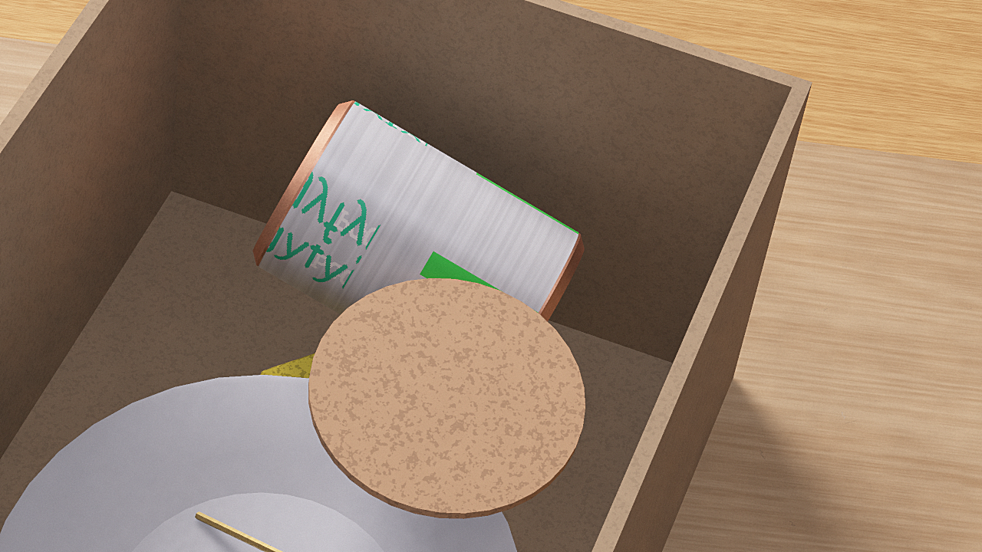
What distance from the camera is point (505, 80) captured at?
3.767 feet

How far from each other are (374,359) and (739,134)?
17.2 cm

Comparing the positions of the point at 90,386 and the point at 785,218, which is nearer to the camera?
the point at 90,386

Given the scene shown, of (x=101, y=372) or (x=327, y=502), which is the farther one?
(x=101, y=372)

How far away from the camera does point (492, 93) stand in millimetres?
1155

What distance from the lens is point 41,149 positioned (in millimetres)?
1072

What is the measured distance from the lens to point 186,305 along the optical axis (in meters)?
1.22

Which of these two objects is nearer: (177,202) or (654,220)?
(654,220)

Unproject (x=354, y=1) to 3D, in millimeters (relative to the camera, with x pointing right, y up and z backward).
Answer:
(-54, 108, -1147)

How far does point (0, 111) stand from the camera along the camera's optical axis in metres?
1.28

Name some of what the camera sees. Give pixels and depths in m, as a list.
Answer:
- coaster (446, 398): 1.064 m

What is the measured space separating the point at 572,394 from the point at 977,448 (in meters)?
0.23

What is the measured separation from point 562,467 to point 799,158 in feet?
1.04

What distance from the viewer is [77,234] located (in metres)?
1.15

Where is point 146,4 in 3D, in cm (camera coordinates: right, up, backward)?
(-13.4, 10.6, -113.6)

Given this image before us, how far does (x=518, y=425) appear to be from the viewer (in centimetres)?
106.1

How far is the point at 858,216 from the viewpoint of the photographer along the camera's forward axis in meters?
1.30

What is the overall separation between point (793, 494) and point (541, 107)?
189 millimetres
